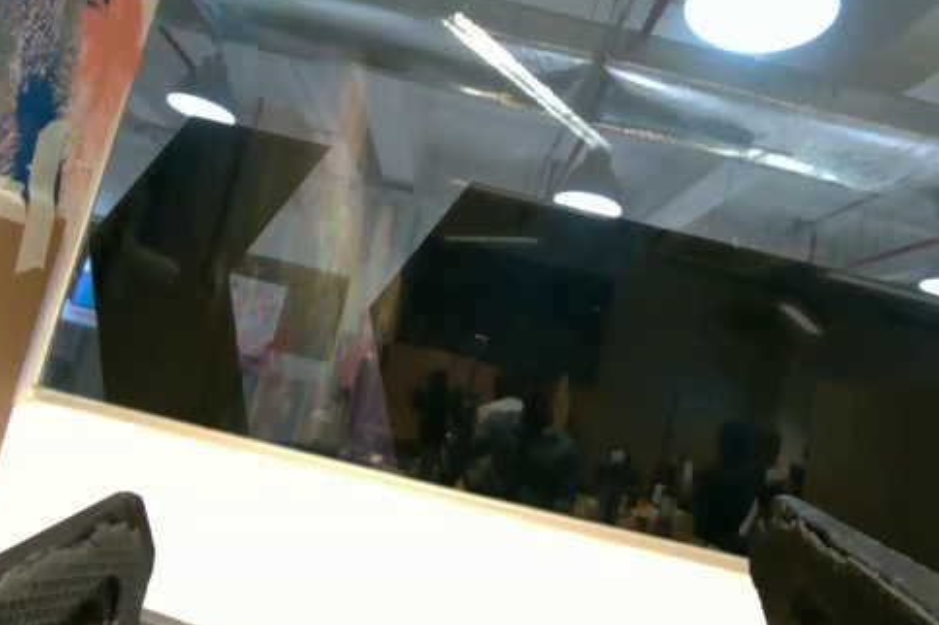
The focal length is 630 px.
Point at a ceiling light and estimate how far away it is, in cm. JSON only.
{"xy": [765, 4], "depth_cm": 92.5}
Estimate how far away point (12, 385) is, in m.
0.807
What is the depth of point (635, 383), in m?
0.893
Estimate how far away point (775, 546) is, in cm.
9.0
